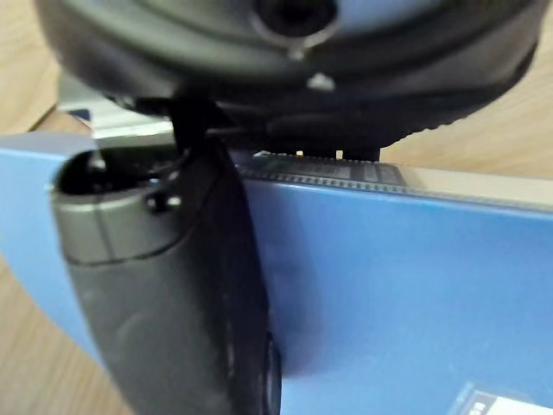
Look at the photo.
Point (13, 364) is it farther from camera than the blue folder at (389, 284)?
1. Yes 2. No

1

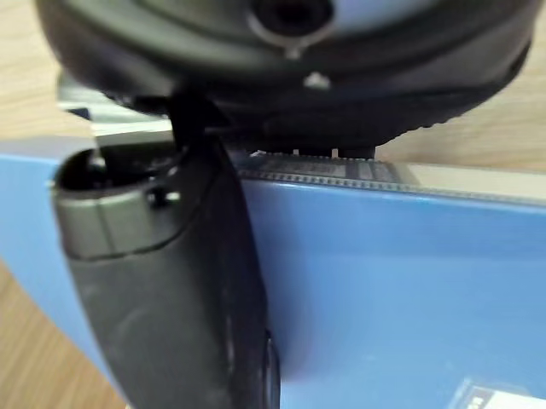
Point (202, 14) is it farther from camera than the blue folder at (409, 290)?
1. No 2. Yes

1

